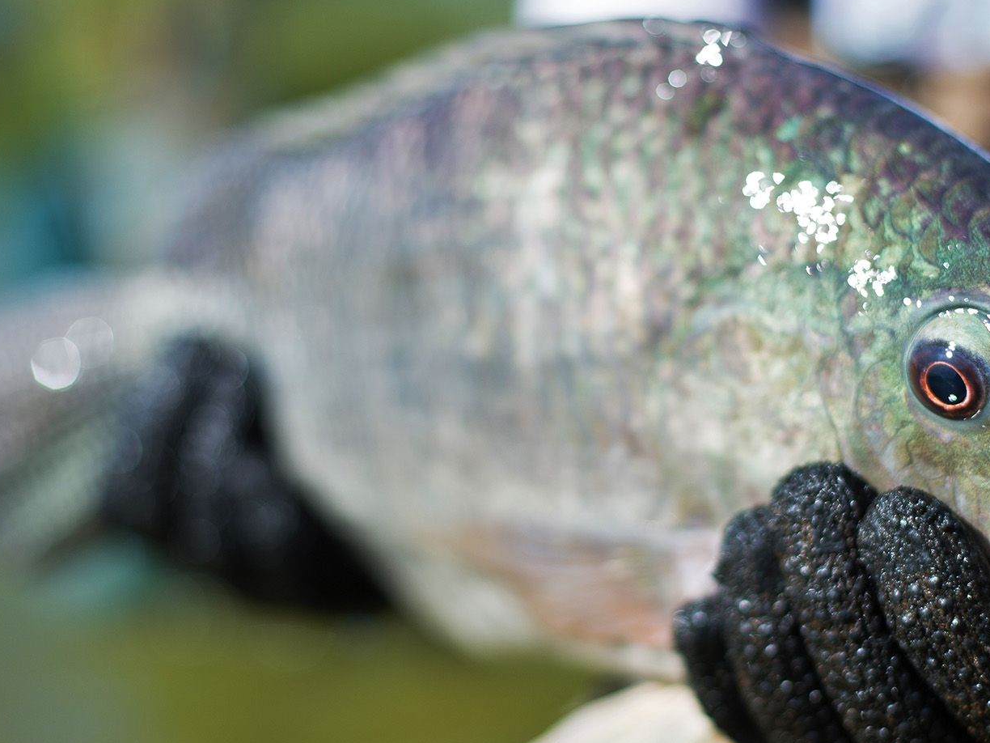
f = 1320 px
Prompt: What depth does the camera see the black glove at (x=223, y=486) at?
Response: 35.1 centimeters

